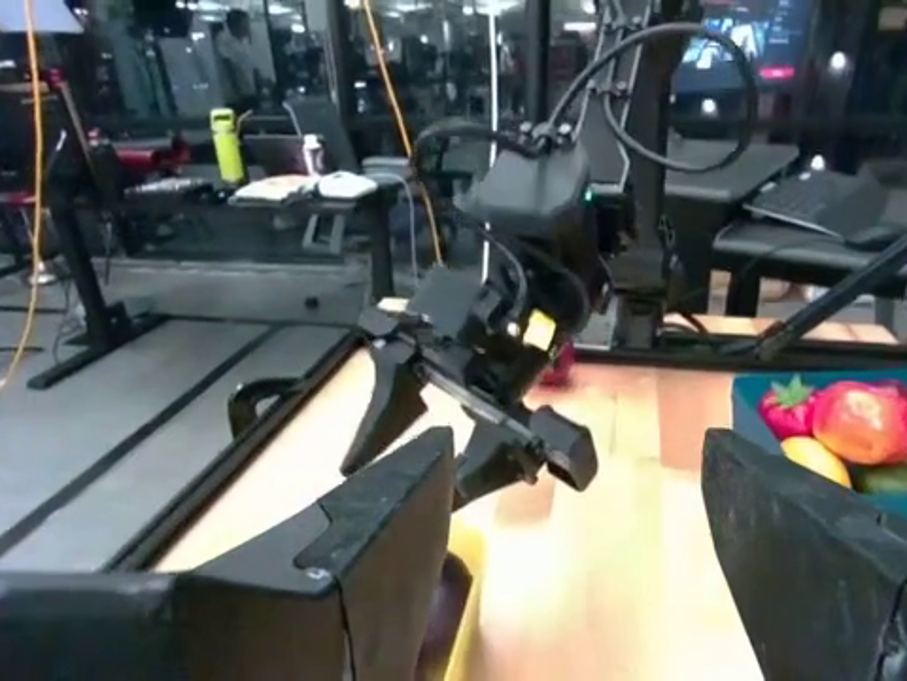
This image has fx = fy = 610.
### Does the TCP fall short of the red tomato near (866, 419) after 800mm along its heading? Write 1 for yes and 0 for no.
0

### lateral delta fingertips to the red tomato near (866, 419)
Reply in plain English.
The off-center distance of the red tomato near (866, 419) from the gripper centerline is 251mm to the right.

